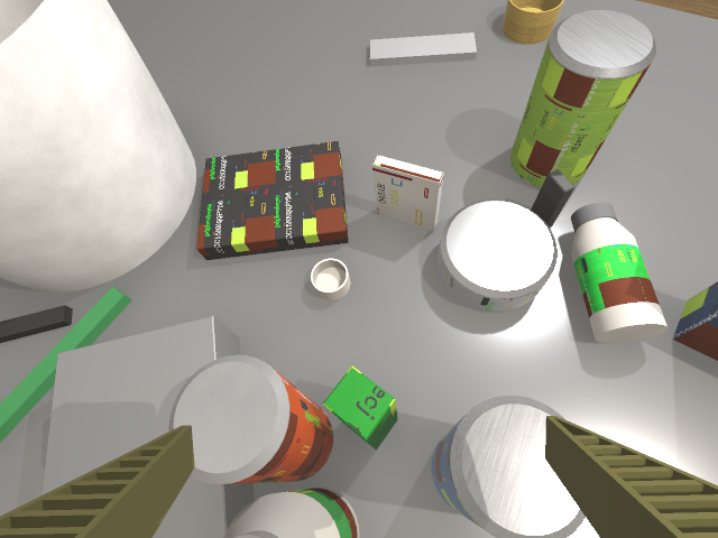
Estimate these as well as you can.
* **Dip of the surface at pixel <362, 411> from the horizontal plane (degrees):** 0
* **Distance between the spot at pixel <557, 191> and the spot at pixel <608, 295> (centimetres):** 8.4
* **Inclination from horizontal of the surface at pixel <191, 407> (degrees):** 0
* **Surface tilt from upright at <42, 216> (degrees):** 3
